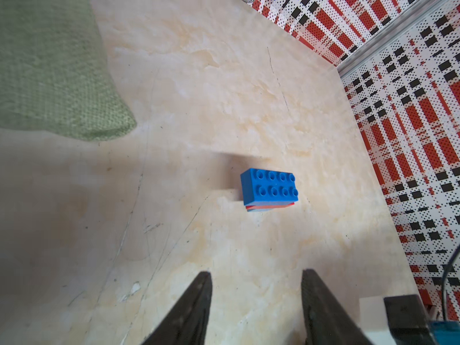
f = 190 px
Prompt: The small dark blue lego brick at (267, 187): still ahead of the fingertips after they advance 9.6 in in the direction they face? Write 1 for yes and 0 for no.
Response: 0

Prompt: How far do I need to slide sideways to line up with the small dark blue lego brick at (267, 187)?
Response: right: 0.5 in

